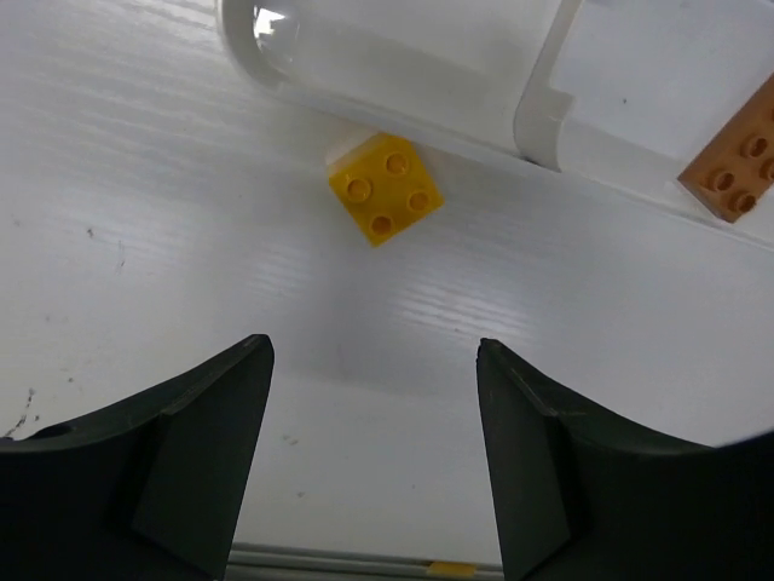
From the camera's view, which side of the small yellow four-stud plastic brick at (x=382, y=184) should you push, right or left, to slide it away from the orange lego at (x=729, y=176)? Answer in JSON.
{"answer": "right"}
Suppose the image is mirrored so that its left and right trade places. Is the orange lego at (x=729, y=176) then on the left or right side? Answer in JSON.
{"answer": "left"}
